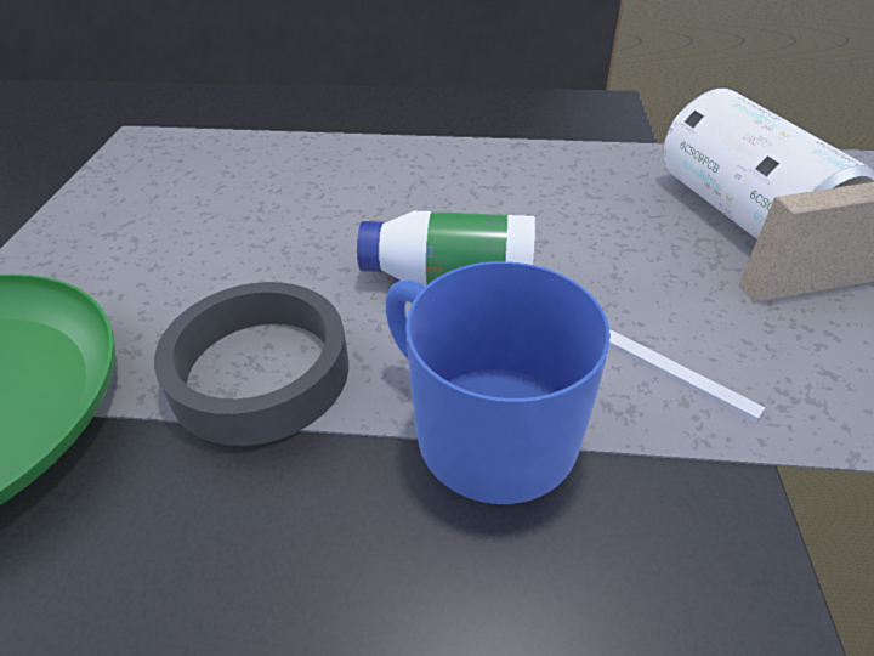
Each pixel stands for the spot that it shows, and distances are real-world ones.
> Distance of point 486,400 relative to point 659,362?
14.5 cm
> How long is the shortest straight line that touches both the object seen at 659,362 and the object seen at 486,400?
4.8 cm
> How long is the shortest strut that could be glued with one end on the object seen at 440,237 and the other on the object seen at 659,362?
4.8 cm
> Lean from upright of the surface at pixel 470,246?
45 degrees
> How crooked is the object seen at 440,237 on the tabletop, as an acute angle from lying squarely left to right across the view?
6 degrees
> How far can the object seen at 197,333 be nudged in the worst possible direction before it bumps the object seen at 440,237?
3.5 cm
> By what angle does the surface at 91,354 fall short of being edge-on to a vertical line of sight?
67 degrees
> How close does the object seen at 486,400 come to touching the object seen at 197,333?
2.4 cm
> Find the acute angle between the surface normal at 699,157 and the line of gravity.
79 degrees
